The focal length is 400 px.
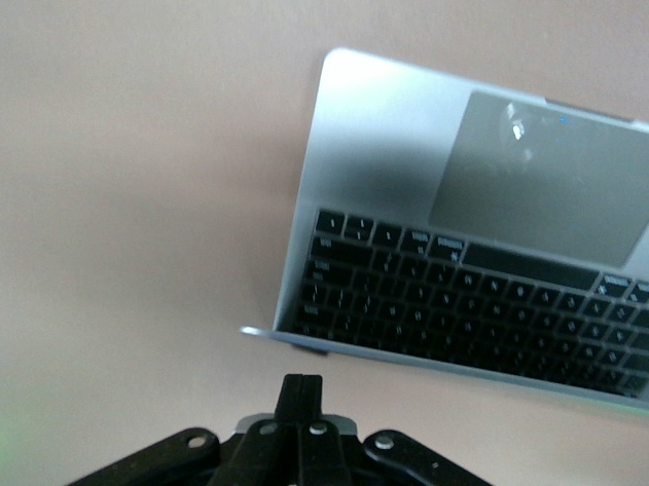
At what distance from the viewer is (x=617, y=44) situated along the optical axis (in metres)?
0.214

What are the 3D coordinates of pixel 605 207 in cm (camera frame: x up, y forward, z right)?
(2.3, 24.8, 17.7)

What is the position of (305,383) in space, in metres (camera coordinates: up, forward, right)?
(-0.054, 0.152, -0.007)

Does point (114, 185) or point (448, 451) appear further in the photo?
point (448, 451)

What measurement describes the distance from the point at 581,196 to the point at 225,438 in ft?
1.118

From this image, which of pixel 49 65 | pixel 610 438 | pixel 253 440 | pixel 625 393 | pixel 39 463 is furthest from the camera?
pixel 39 463

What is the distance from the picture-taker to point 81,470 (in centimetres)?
38.5

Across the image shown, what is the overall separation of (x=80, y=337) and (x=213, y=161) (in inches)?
7.50

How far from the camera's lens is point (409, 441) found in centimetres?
11.1

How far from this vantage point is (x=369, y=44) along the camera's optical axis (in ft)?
0.724

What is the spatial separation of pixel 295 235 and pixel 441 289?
0.355 ft

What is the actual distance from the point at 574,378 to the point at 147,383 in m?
0.345

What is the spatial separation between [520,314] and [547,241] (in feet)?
0.190

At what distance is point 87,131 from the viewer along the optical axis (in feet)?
0.819

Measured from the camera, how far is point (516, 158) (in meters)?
0.238

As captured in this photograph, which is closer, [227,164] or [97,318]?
[227,164]

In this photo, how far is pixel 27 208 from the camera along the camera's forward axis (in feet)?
0.899

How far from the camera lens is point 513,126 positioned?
0.756 ft

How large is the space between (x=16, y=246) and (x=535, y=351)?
1.277 ft

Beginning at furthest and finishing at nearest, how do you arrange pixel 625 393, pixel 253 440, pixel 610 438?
pixel 610 438 > pixel 625 393 > pixel 253 440

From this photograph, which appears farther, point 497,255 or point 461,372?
point 461,372

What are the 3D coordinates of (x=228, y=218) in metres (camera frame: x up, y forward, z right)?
(0.017, 0.269, -0.064)

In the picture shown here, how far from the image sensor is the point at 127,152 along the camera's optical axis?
0.254 metres
